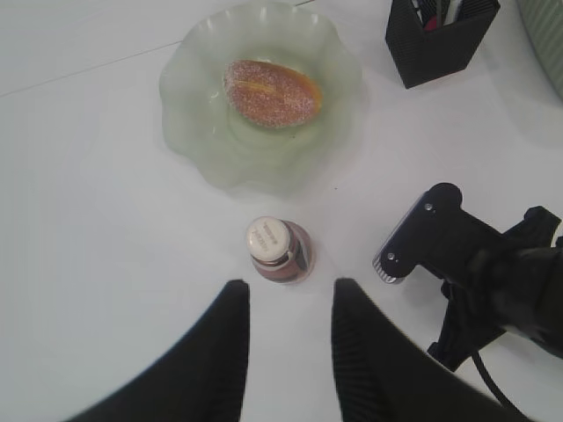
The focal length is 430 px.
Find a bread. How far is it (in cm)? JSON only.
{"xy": [274, 91], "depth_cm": 44.8}
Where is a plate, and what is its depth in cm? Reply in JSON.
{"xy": [198, 133], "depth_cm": 48.5}
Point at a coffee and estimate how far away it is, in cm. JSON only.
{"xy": [279, 251], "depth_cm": 30.9}
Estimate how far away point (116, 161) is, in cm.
52.1
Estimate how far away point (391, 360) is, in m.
0.079
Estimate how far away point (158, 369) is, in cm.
7.6
